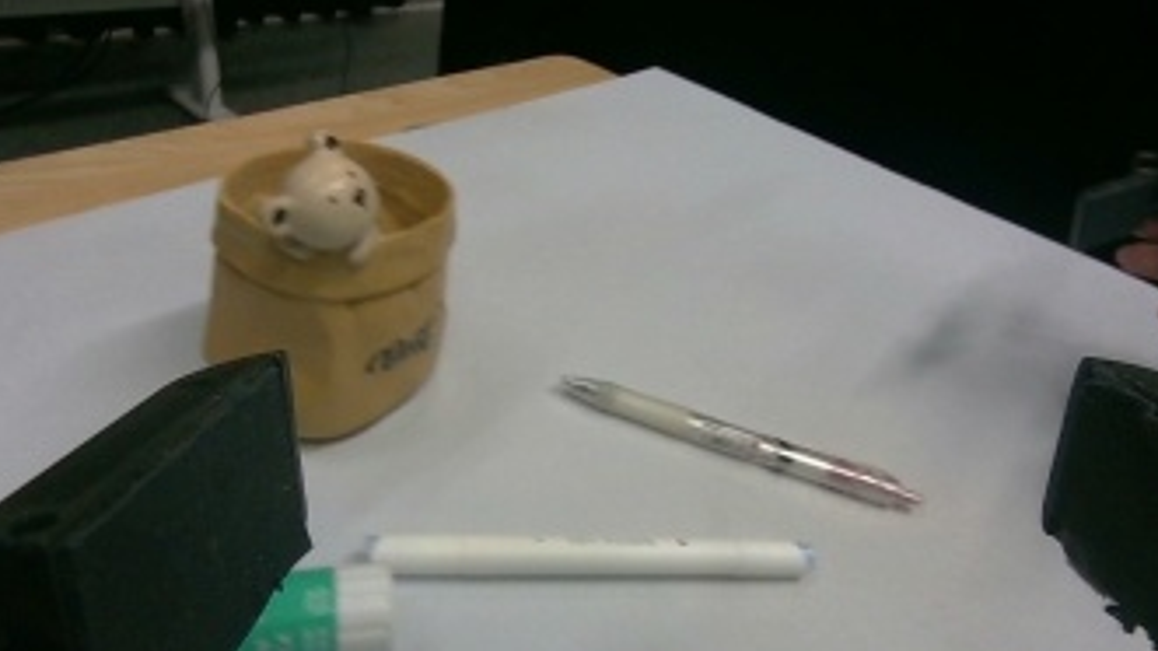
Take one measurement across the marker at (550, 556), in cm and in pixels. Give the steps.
Actual size ≈ 14.7 cm
Edges: (362, 555), (813, 559)
Size in pixels = √((813 - 362)² + (559 - 555)²) = 451 px
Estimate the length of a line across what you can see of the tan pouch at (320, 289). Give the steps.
Actual size ≈ 7.2 cm
Edges: (216, 280), (443, 301)
Size in pixels = √((443 - 216)² + (301 - 280)²) = 228 px
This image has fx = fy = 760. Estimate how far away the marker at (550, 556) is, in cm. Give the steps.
Depth = focal length · actual size / size in pixels = 760 · 14.7 / 451 = 24.8 cm
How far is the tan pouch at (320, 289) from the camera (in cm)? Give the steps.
Depth = focal length · actual size / size in pixels = 760 · 7.2 / 228 = 24.0 cm
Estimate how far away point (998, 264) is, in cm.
50.6
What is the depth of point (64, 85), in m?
1.697
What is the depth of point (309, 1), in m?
2.251
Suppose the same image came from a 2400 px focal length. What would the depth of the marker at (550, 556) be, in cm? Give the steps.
Depth = focal length · actual size / size in pixels = 2400 · 14.7 / 451 = 78.2 cm
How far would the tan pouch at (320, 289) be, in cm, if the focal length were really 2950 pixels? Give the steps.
Depth = focal length · actual size / size in pixels = 2950 · 7.2 / 228 = 93.2 cm
